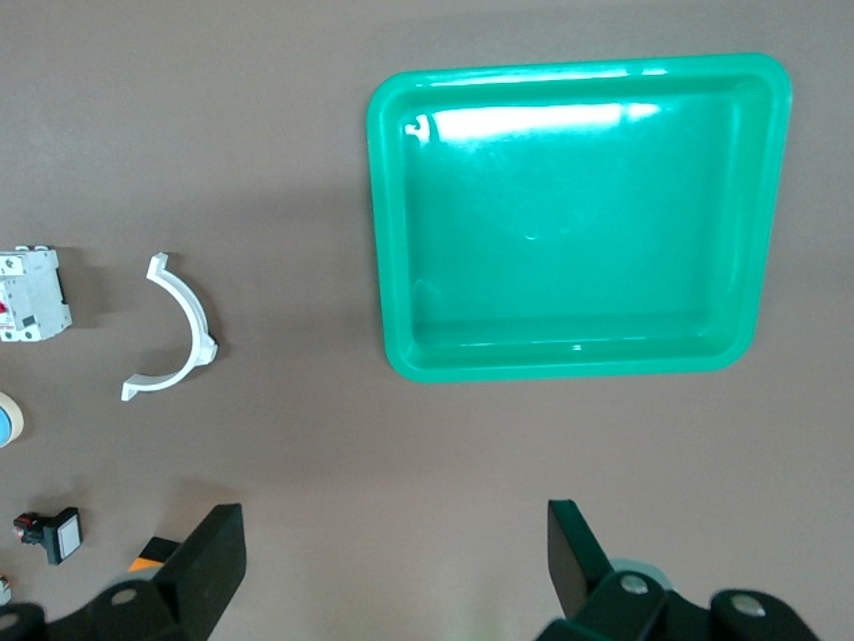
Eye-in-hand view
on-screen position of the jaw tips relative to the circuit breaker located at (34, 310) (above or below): below
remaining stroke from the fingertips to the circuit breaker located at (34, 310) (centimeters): 29.3
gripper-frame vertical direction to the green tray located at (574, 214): up
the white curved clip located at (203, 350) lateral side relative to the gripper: left
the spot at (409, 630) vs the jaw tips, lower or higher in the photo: lower
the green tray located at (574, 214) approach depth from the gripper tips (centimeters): 30.6
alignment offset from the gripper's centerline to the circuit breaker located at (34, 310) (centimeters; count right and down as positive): [-33.3, -3.7]
